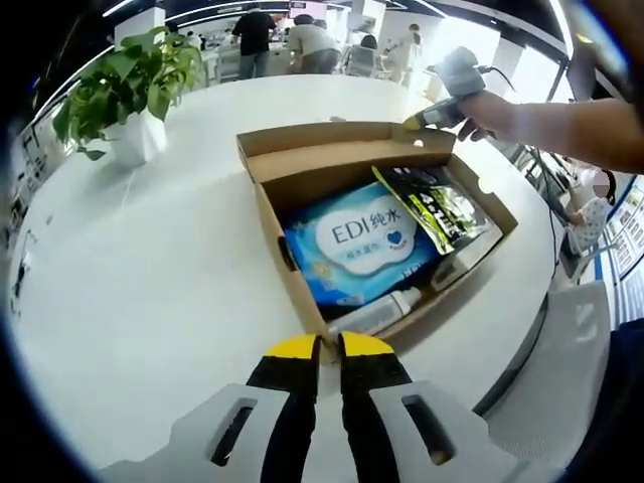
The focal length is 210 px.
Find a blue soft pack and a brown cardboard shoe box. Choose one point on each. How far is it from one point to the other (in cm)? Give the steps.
Blue soft pack: pixel (356, 242), depth ~ 21.1 cm
Brown cardboard shoe box: pixel (320, 168), depth ~ 19.6 cm
Gap in the image plane ~ 7.9 cm
Depth gap = 21.1 - 19.6 = 1.5 cm
Total distance = sqrt(gap in the image plane**2 + depth gap**2) = sqrt(7.9**2 + 1.5**2) = 8.0 cm
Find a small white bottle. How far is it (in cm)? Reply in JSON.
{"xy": [385, 311], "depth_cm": 18.4}
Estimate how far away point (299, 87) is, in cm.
63.1
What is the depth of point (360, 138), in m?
0.352
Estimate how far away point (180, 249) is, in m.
0.222
